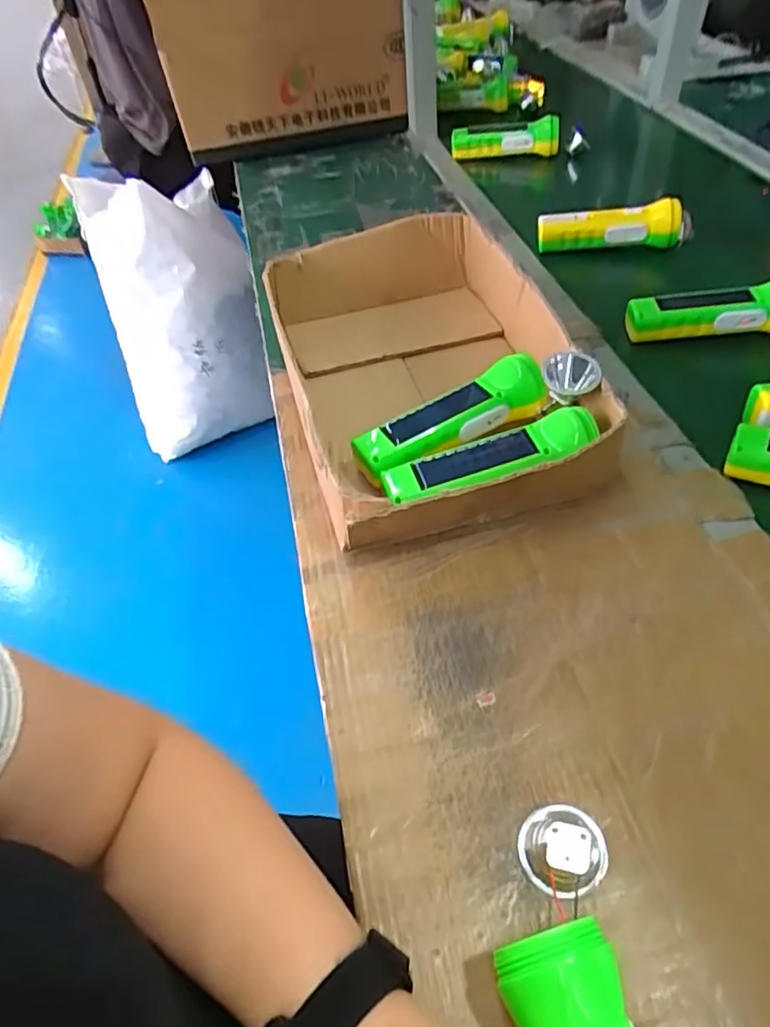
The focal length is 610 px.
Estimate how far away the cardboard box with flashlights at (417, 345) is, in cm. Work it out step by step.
Edges: (403, 216), (490, 521)
Real span ≈ 28.6 cm
Span in pixels = √((490 − 403)² + (521 − 216)²) = 317 px
Depth = focal length × real span / span in pixels = 610 × 28.6 / 317 = 55.0 cm
